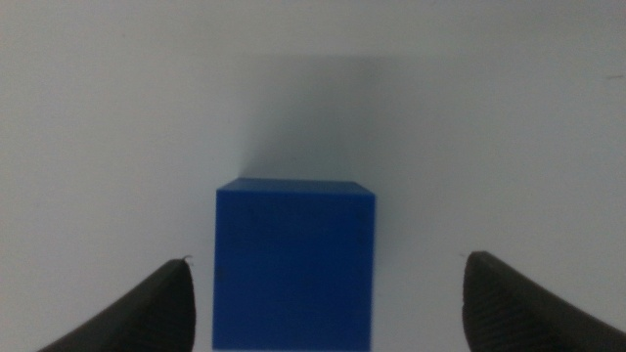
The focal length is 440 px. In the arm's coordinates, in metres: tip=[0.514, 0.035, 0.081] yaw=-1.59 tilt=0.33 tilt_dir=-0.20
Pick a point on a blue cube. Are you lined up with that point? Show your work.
Blue cube: pixel (294, 264)
Spot straight below the gripper: (323, 258)
Error right in the picture ≈ -0.010 m
Error up in the picture ≈ -0.001 m
Picture right, in the arm's axes = (cos(yaw), sin(yaw)) = (cos(-1.59), sin(-1.59)) = (-0.019, -1.000)
Picture up, in the arm's axes = (-sin(yaw), cos(yaw)) = (1.000, -0.019)
Move = error right × picture right + error up × picture up = -0.010 × (-0.019, -1.000) + (-0.001) × (1.000, -0.019) = (-0.001, 0.010) m
Goal = tip + move = (0.514, 0.035) + (-0.001, 0.010) = (0.513, 0.045) m
Distance to move = √((-0.001)² + 0.010²) = 0.010 m
Lined up (within 0.02 m)? 0.010 < 0.02, so yes
